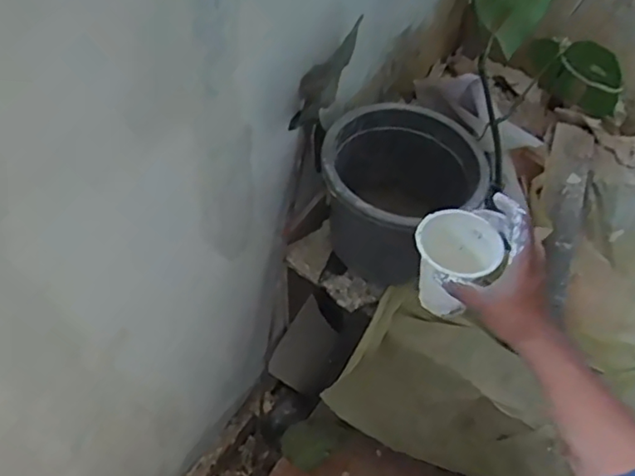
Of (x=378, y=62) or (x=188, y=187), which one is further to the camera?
(x=378, y=62)

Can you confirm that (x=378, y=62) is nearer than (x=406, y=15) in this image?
No

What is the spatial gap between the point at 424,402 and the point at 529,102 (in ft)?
2.626

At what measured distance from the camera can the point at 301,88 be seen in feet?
3.218

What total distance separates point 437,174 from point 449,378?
40.2 cm

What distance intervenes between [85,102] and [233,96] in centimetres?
25.5

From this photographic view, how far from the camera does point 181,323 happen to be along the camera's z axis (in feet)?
3.653

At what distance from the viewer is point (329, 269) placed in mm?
1208

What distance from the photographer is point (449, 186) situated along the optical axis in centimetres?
118.6

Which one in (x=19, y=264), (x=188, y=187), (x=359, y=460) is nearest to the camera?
(x=19, y=264)

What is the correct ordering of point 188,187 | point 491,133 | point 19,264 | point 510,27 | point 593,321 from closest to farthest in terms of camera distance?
point 19,264, point 188,187, point 510,27, point 491,133, point 593,321

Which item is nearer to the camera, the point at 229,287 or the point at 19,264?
the point at 19,264

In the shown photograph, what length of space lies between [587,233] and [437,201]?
44.5 cm

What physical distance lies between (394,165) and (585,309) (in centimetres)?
56.1

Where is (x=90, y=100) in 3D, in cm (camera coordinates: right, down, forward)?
(-24.2, -14.7, 65.3)

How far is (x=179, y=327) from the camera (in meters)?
1.114

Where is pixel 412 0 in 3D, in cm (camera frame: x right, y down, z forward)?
(18.6, -46.2, 114.8)

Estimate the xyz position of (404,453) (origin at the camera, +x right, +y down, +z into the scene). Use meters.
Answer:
(0.208, 0.513, 1.409)

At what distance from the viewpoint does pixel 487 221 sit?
63.0cm

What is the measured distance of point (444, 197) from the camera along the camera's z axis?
1211 mm

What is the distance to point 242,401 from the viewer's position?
158.5 centimetres

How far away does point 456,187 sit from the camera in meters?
1.171

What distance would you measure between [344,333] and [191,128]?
999 mm
